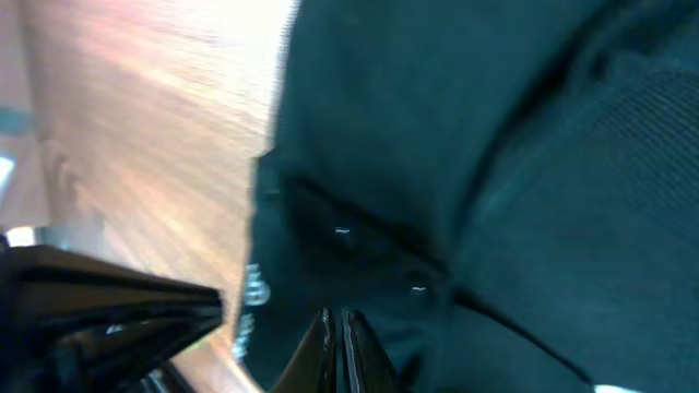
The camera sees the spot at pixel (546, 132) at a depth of 11.6 cm.
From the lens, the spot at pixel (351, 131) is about 17.7 cm away.
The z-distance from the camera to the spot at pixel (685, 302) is 10.3 cm.
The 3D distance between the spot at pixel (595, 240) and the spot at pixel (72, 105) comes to 64.2 cm.
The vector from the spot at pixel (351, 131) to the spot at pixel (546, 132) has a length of 8.9 cm.
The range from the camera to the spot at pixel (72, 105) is 51.3 cm.
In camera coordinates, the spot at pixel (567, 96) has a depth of 11.1 cm.
